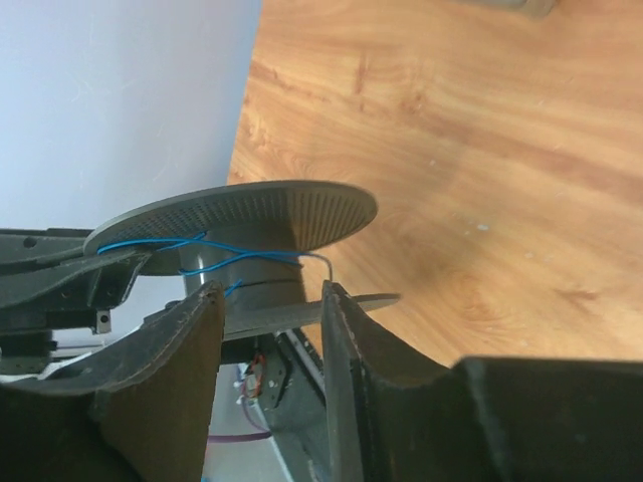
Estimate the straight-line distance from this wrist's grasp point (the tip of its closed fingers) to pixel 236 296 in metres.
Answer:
0.109

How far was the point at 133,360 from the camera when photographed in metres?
0.075

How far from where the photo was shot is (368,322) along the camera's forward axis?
10.1 centimetres

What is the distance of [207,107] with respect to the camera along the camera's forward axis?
71.5cm

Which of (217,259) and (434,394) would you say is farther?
(217,259)

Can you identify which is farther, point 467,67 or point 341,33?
point 341,33

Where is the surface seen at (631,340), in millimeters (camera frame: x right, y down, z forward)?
(154, 50, 227)

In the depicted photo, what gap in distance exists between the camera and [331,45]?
477mm

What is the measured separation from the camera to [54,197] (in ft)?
2.207

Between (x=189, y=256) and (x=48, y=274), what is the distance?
91mm

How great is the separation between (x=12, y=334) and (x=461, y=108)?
1.151 feet

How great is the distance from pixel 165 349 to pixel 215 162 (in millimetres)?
721

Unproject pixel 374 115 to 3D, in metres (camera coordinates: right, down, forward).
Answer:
(0.048, -0.117, 0.407)

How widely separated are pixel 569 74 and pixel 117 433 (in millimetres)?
289

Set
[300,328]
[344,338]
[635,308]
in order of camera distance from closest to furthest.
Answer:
[344,338] < [635,308] < [300,328]

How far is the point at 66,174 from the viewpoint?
665 mm

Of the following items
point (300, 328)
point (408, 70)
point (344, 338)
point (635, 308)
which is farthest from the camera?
point (300, 328)

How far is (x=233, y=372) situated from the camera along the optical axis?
67.2cm

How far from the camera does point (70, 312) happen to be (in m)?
0.286

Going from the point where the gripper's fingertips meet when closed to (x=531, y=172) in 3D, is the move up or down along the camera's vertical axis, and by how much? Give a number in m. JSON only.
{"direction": "up", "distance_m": 0.059}

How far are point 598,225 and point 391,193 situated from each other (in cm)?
17.0

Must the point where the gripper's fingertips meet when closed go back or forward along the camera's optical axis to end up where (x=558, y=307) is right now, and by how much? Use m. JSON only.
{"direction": "forward", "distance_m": 0.110}

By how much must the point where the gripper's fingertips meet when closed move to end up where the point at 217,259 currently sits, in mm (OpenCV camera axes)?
(-44, -6, 105)

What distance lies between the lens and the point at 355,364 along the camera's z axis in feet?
0.246

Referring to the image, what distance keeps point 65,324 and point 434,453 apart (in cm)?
30.8

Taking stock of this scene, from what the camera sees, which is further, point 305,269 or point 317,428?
point 305,269

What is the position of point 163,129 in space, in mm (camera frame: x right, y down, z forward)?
(-266, -188, 701)
